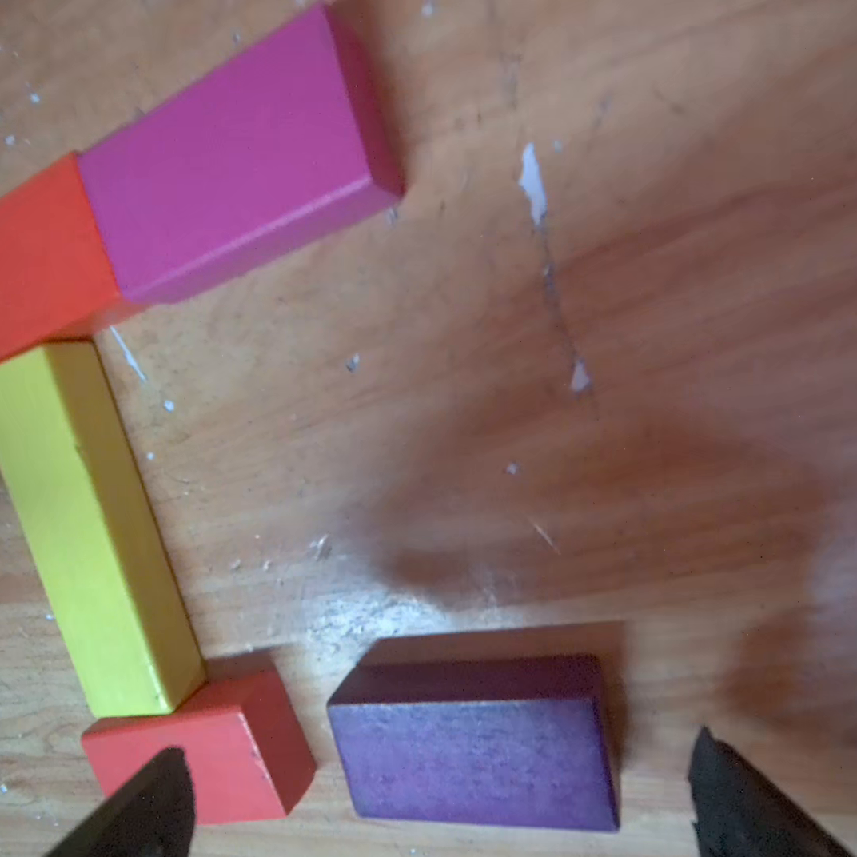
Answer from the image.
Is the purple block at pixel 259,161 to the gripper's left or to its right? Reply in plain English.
The lateral correction needed for the purple block at pixel 259,161 is to the left.
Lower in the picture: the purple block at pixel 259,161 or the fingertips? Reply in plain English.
The fingertips are lower in the picture.
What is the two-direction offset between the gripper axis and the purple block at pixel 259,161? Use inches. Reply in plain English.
To line the gripper up with the purple block at pixel 259,161 in its own frame, it should move 1.4 inches left and 3.6 inches up.
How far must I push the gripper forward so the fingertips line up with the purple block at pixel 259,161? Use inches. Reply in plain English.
The along-axis distance from the fingertips to the purple block at pixel 259,161 works out to 1.9 inches.
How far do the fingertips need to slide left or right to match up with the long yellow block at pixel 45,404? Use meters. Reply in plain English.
Seen from the wrist camera, the long yellow block at pixel 45,404 is offset from the fingertips by 0.095 meters left.
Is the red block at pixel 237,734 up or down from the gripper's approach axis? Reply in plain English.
To aim directly at the red block at pixel 237,734, the end effector must shift, in its own frame, down.
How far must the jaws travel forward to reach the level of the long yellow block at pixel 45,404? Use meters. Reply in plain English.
In the pointing direction, the distance still to close between the jaws and the long yellow block at pixel 45,404 is 0.057 meters.
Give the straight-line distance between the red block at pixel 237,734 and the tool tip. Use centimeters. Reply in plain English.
The separation between the fingertips and the red block at pixel 237,734 measures 6.1 centimeters.
